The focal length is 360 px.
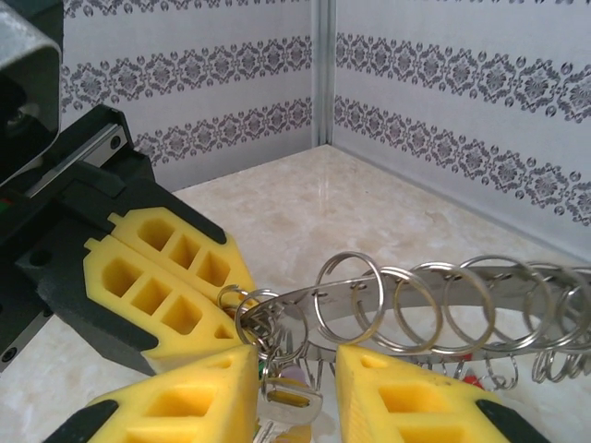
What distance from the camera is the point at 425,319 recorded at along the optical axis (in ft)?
1.400

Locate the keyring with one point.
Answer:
(443, 305)

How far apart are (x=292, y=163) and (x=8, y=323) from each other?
702mm

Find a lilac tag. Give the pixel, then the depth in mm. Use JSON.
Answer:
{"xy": [293, 374], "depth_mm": 125}

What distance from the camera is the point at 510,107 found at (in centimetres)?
54.5

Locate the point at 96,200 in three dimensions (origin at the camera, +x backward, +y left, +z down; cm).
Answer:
(-12.2, 6.7, -0.8)

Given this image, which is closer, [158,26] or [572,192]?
[572,192]

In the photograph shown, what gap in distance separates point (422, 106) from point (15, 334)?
69.0 centimetres

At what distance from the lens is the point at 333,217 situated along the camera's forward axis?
0.614 meters

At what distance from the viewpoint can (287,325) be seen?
0.382 feet

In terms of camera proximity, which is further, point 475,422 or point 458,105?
point 458,105

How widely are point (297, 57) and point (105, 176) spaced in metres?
0.761

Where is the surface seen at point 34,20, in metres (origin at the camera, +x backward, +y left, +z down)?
(-0.079, 0.057, -0.045)

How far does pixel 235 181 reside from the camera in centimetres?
73.6

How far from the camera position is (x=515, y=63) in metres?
0.520

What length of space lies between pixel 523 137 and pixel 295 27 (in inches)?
19.62

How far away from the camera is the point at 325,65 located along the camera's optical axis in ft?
2.707

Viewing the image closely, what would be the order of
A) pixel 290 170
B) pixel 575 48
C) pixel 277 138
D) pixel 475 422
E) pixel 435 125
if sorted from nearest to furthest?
pixel 475 422 → pixel 575 48 → pixel 435 125 → pixel 290 170 → pixel 277 138

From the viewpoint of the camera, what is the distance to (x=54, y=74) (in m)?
0.092
